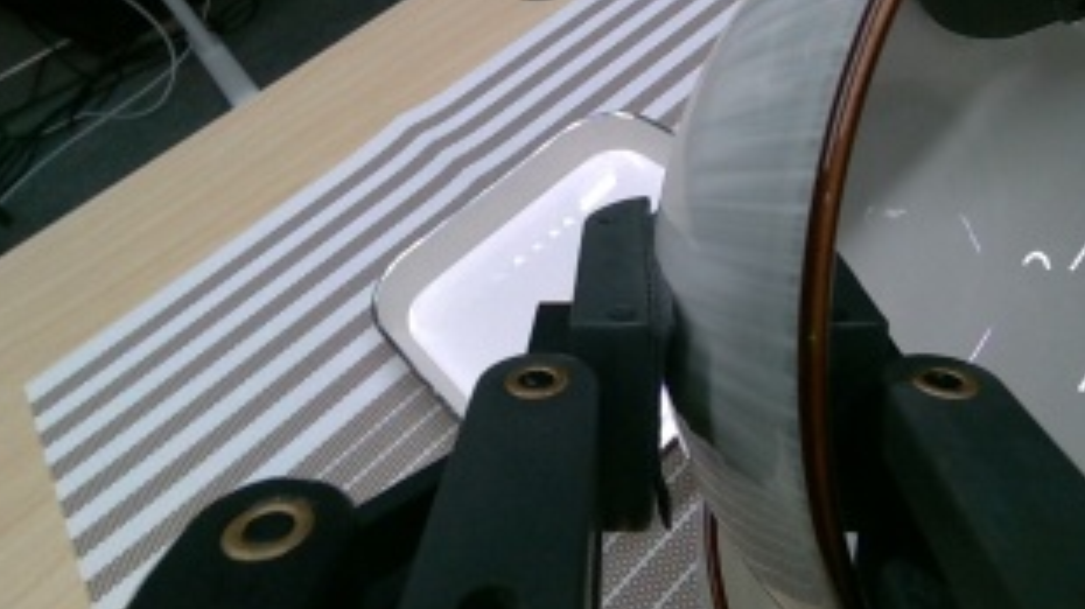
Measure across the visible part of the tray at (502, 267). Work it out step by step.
Physical span ~ 14.9 cm
Edge pixels: (408, 359), (634, 120)
Span in the image = sqrt((634 - 408)**2 + (359 - 120)**2) = 329 px
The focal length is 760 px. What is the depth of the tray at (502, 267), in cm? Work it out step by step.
Distance from the camera = focal length * physical span / span in the image = 760 * 14.9 / 329 = 34.4 cm
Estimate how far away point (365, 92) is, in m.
0.464
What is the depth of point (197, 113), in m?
1.749
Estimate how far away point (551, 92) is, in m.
0.419
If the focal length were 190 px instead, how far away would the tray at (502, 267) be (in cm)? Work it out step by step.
Distance from the camera = focal length * physical span / span in the image = 190 * 14.9 / 329 = 8.6 cm
